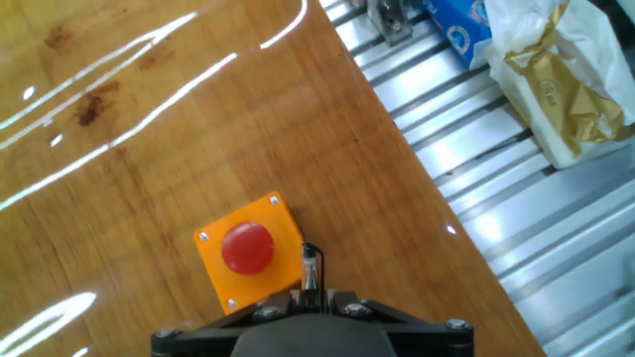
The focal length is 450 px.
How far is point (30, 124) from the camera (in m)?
0.474
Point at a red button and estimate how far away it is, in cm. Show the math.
Location: (248, 242)
Endpoints: (221, 248), (273, 248)
Span in the image = 273 - 221 = 52 px
True span ~ 3.8 cm
Depth = focal length * true span / span in the image = 450 * 3.8 / 52 = 32.9 cm
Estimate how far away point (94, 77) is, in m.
0.482
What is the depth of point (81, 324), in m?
0.415
